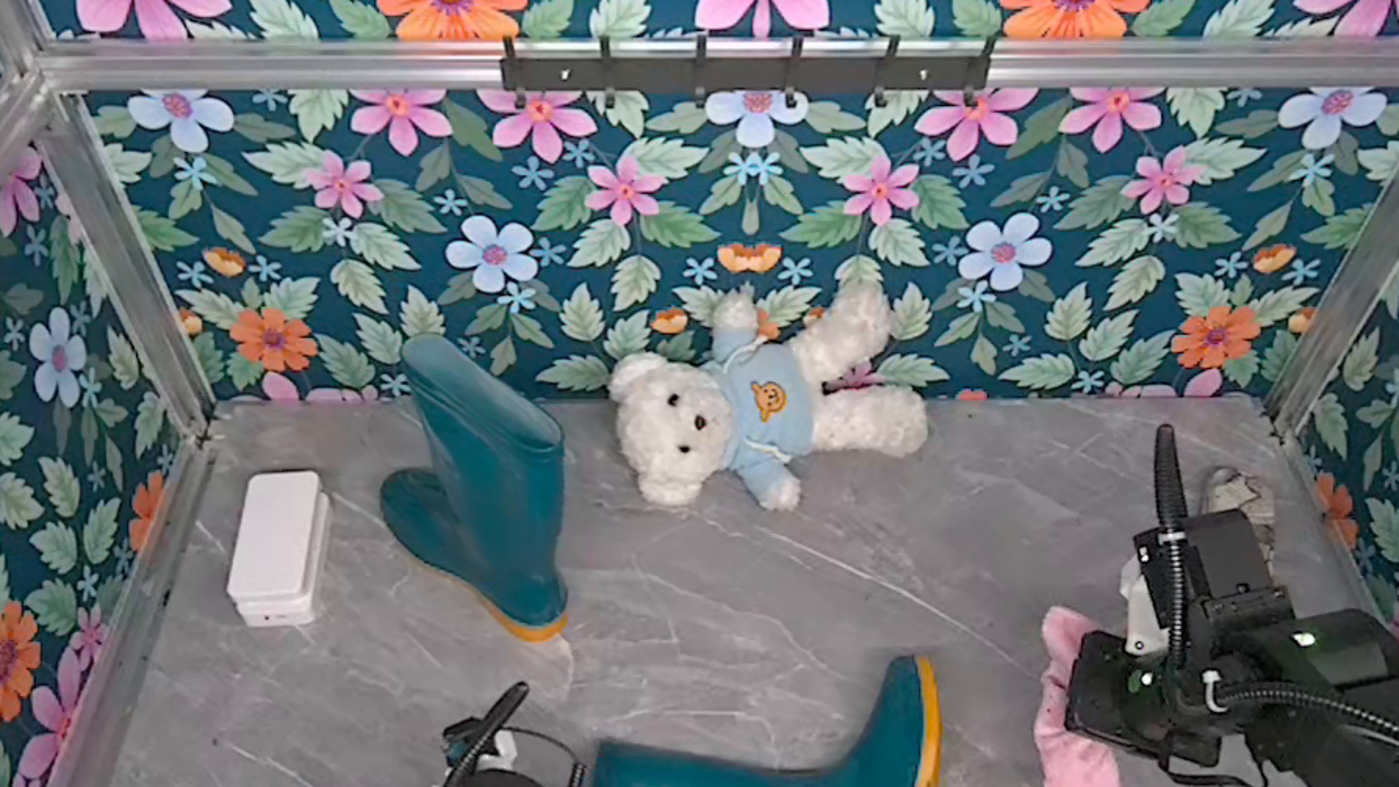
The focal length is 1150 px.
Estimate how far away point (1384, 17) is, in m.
0.937
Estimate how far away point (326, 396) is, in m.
1.242
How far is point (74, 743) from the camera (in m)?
1.035
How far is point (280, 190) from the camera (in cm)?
105.3
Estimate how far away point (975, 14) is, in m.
0.937
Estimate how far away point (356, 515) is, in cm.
113.1
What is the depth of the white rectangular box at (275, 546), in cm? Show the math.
Actual span ~ 16.1 cm
Edges: (275, 465), (275, 628)
Span in the image = 628 - 465 = 163 px
Depth = focal length * actual span / span in the image = 1150 * 16.1 / 163 = 113.6 cm
